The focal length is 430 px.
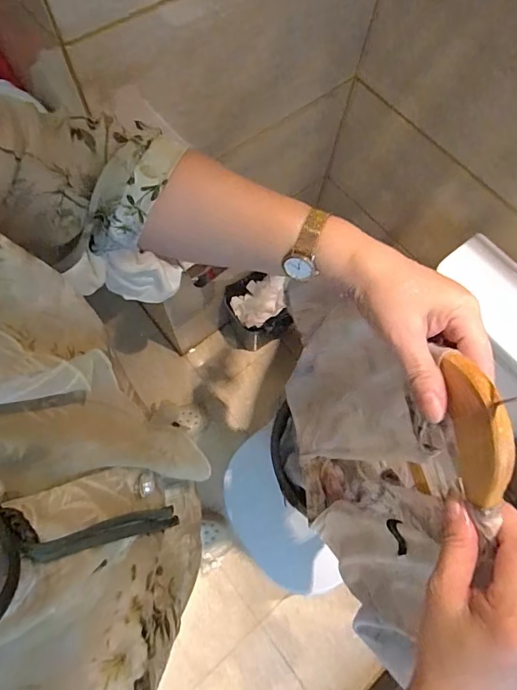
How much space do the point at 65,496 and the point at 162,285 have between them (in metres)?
0.67

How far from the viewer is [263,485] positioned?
0.96 meters

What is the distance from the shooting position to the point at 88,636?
8.28 inches

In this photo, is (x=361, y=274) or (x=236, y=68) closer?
(x=361, y=274)

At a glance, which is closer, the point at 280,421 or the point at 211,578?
the point at 280,421

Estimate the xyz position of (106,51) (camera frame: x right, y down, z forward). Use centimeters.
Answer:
(-17.3, -33.4, 46.7)

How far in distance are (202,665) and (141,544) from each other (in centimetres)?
121.3

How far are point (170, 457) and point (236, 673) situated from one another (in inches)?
48.12

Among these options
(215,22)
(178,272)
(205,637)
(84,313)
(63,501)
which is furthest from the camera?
(205,637)

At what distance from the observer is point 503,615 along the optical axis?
0.832ft

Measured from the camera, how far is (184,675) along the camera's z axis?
1213mm

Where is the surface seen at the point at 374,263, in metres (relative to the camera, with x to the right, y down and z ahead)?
(0.080, -0.057, 0.298)

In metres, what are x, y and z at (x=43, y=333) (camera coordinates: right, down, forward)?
(-0.124, -0.007, 0.250)

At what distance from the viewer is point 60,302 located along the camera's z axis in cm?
25.9

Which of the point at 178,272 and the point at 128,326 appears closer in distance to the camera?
the point at 178,272

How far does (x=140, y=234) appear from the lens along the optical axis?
1.105 feet

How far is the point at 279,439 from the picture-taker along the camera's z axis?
2.950 feet

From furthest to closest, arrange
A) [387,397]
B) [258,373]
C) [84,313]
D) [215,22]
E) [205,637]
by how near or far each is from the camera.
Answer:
1. [258,373]
2. [205,637]
3. [215,22]
4. [387,397]
5. [84,313]

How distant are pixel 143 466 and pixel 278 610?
1.22 meters

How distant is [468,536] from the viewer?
0.962 ft

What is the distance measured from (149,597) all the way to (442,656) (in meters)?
0.17

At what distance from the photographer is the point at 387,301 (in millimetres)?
293

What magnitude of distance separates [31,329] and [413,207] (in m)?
0.87
